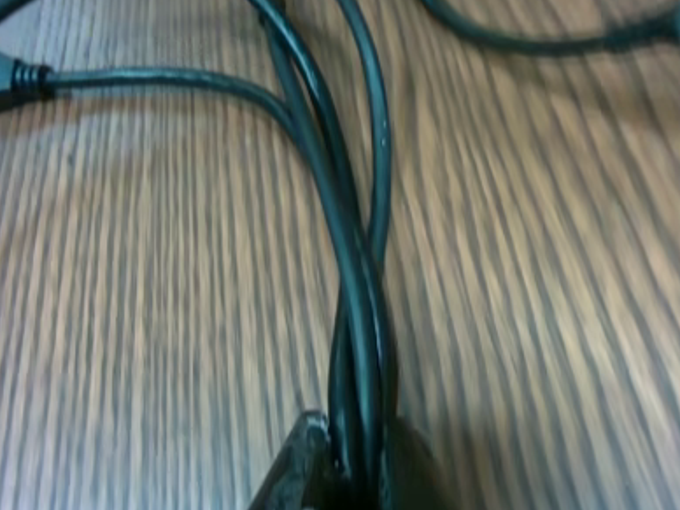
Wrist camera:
I'm trying to figure out if pixel x=46, y=337 or pixel x=596, y=481 is closer to the camera. Which?
=> pixel x=596, y=481
I'm trying to figure out if pixel x=318, y=325 or pixel x=395, y=63 is closer to the camera. Which?
=> pixel x=318, y=325
I'm trying to figure out if pixel x=587, y=456 or pixel x=335, y=65 is closer to the camera. Which?
=> pixel x=587, y=456
What's the depth of pixel x=389, y=81 in this frame?
=> About 131 mm.
Estimate the real-world distance between pixel x=46, y=337 and pixel x=395, y=63.
=> I get 96 mm.
Please give distance of pixel x=587, y=456 from pixel x=596, y=481.
=> It's about 4 mm.
